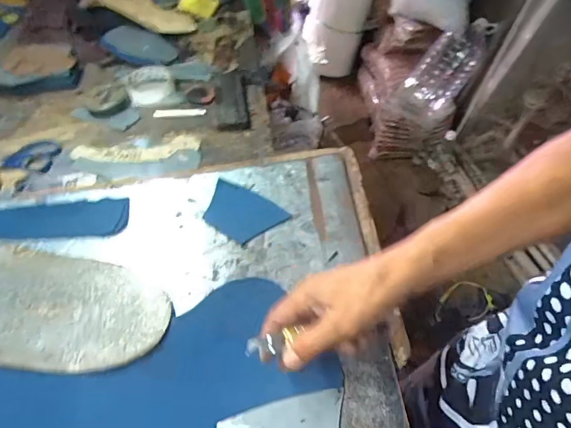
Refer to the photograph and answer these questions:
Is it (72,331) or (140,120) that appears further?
(140,120)

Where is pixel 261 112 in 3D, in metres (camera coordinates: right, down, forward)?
(-0.043, -0.178, 0.748)

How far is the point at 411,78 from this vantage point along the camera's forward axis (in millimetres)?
1681

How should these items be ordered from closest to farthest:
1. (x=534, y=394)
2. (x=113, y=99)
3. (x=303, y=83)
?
(x=534, y=394)
(x=113, y=99)
(x=303, y=83)

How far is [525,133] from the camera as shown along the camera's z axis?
5.587ft

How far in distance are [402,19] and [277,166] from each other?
59.79 inches

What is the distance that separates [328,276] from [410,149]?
1548 millimetres

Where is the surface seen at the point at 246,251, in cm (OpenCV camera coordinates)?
(-4.8, 4.7, 53.5)

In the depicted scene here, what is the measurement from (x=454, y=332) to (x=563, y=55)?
1.407 metres

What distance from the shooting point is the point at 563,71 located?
166.5 cm

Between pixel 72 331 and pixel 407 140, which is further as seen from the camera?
pixel 407 140

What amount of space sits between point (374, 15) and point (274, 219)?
1824 millimetres

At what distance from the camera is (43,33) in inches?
35.27

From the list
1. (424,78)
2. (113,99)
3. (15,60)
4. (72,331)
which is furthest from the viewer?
(424,78)

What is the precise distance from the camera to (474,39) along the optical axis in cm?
162.5

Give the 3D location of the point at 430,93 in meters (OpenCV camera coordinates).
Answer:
(0.574, -0.479, 1.692)

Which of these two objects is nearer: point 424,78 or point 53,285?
point 53,285

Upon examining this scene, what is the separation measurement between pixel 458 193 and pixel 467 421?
1390mm

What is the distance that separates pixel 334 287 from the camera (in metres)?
0.359

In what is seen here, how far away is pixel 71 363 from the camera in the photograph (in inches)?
17.76

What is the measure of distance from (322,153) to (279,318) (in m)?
0.299

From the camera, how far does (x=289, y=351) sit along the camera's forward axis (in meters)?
0.369

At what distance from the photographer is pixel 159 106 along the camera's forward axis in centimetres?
75.7
